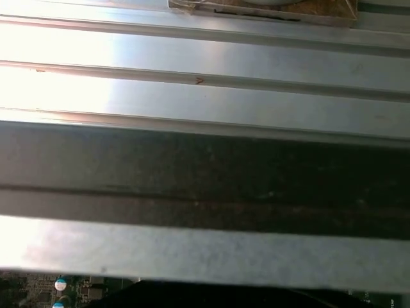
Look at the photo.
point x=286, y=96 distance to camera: 21.2 cm
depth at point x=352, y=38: 21.8 cm
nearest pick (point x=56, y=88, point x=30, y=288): Point x=30, y=288
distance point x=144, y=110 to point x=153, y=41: 6.0 cm
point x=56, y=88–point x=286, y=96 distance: 19.1 cm
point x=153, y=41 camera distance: 21.4 cm
